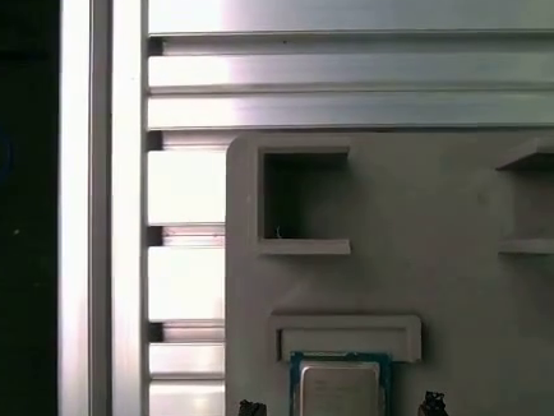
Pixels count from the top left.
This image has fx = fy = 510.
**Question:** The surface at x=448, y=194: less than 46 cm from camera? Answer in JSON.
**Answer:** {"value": true}

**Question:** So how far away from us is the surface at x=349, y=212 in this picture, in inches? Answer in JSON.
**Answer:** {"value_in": 7.9}

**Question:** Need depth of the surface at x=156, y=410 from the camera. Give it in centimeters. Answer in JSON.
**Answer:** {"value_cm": 21.0}

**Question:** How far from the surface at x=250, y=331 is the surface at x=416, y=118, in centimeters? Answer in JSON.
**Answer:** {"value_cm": 11.1}

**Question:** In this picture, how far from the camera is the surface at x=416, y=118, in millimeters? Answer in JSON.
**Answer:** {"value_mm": 207}

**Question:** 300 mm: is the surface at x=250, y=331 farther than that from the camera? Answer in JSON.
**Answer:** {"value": false}

